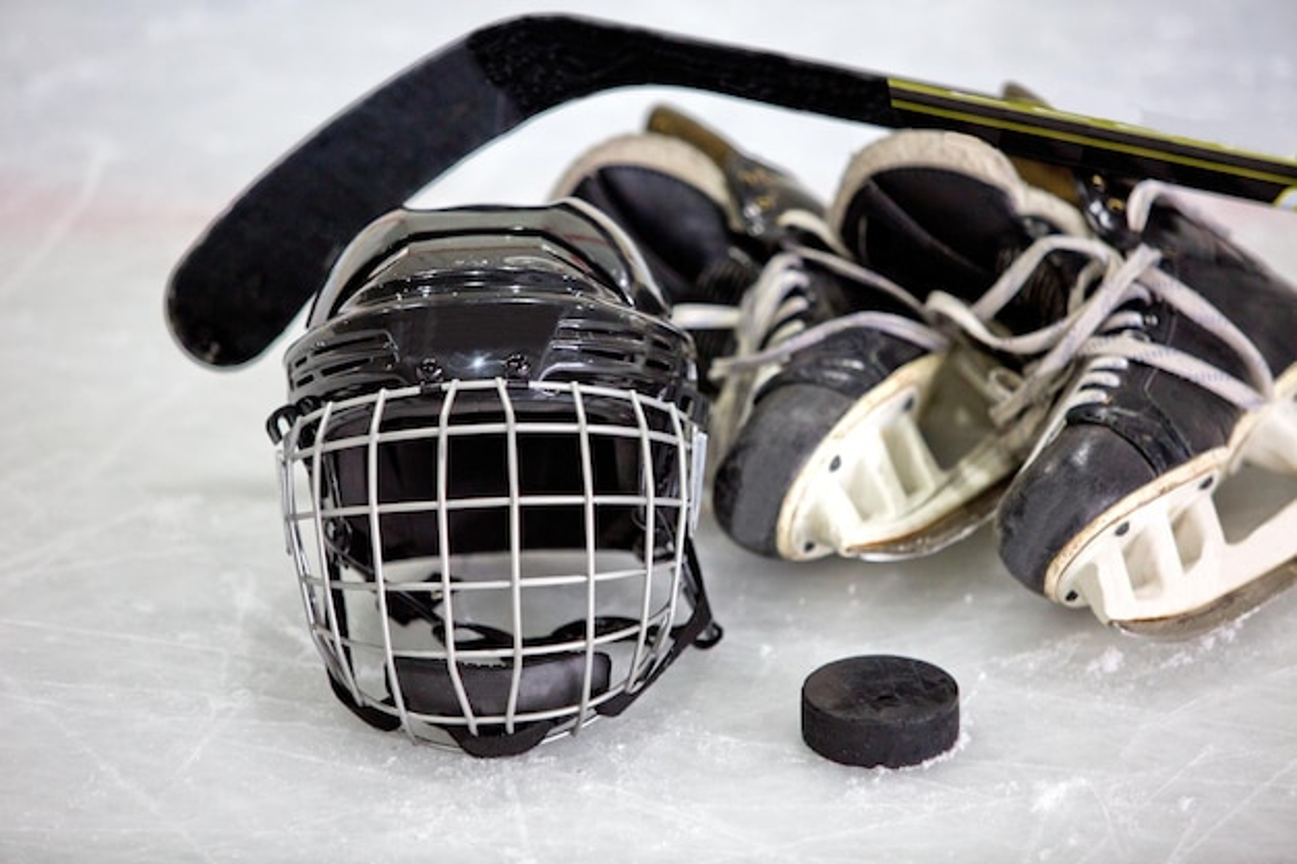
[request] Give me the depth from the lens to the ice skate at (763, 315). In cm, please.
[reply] ~147.2 centimetres
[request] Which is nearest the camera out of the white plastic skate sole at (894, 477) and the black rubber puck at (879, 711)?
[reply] the black rubber puck
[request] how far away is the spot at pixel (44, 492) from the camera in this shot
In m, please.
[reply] ~1.550 metres
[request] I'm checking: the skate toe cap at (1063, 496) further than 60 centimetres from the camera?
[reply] yes
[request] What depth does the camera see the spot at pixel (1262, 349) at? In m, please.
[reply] ~1.363 metres
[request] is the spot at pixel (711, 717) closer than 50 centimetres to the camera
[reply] no
